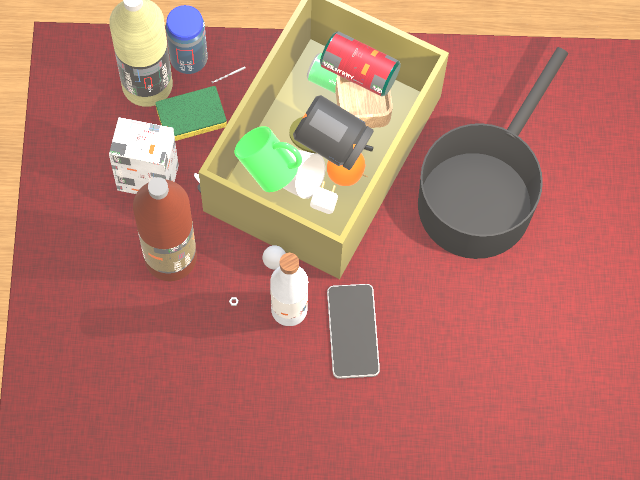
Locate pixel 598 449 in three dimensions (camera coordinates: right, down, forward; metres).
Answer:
(0.450, 0.338, 2.904)

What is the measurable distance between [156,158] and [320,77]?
352mm

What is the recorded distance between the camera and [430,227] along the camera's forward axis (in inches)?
117.70

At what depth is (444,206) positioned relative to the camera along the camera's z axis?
304.3 cm

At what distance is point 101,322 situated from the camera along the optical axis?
2966 millimetres

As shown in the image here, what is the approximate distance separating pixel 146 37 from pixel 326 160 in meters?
0.394

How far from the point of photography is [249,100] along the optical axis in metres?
2.933

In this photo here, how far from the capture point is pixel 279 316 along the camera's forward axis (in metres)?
2.935

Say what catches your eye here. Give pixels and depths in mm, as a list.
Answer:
- jar [333,132]: 2902 mm
- can [360,63]: 2964 mm

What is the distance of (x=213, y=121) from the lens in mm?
3067

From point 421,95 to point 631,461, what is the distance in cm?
68.2

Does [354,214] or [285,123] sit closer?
[354,214]

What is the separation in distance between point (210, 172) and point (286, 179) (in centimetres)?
12.6

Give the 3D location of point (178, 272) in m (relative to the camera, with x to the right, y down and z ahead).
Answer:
(-0.233, 0.054, 2.961)

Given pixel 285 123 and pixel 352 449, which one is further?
pixel 285 123

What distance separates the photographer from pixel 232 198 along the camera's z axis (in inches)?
114.50

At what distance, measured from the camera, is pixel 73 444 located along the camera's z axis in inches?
113.90
